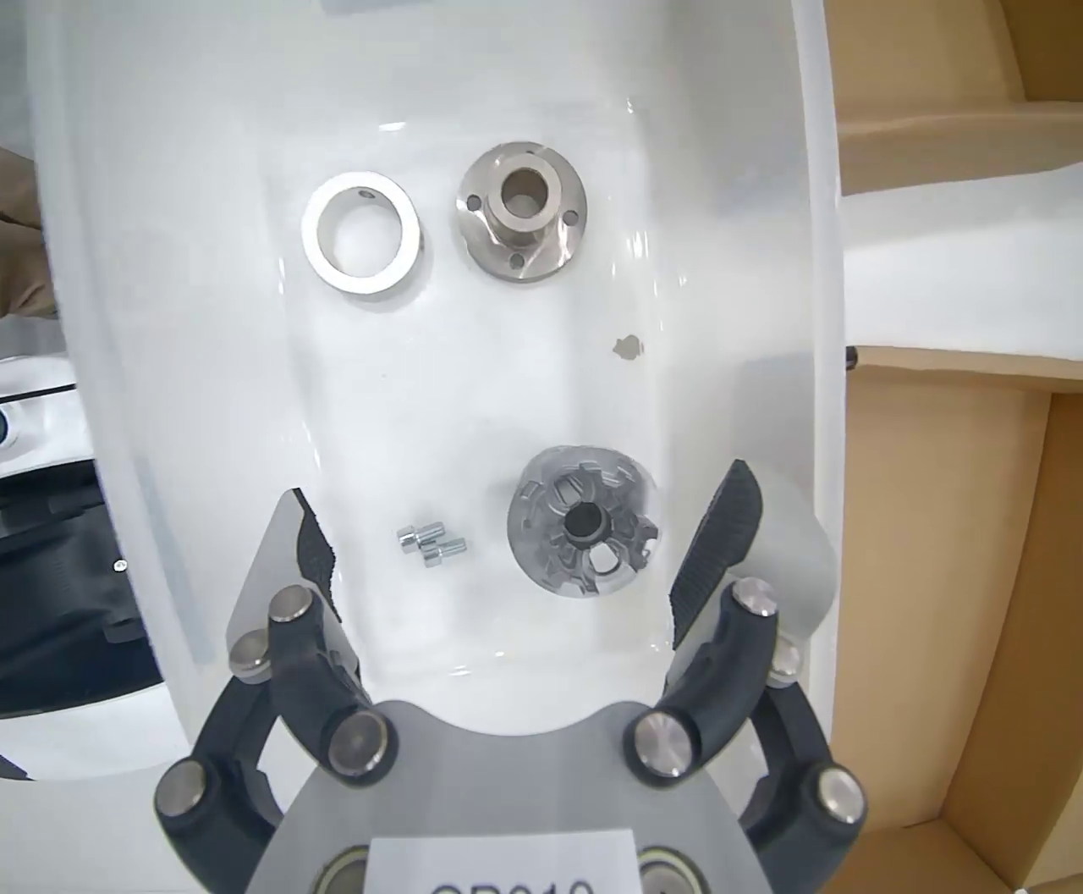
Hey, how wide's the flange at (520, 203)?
5.8 centimetres
